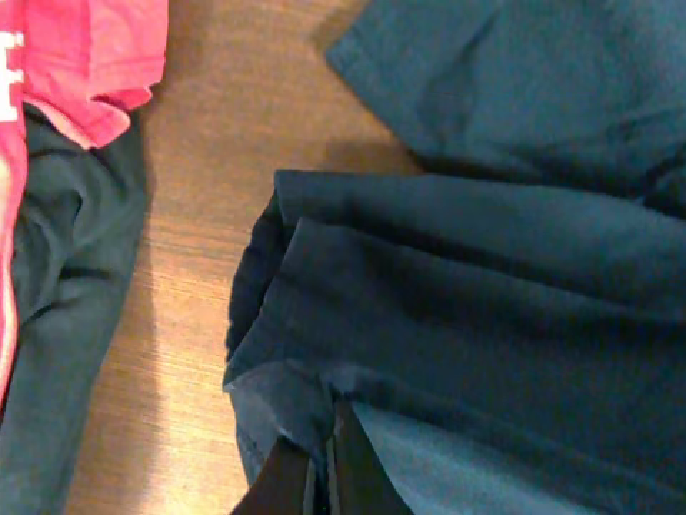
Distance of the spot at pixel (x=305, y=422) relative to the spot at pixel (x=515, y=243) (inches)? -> approx. 8.9 inches
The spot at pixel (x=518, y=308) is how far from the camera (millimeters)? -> approx. 263 millimeters
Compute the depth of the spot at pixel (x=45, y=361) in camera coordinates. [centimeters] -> approx. 25.5 centimeters
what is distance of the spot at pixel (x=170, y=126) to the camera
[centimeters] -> approx. 29.3 centimeters
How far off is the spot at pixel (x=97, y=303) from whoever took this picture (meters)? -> approx. 0.270 meters
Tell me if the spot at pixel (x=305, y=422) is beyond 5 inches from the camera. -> no
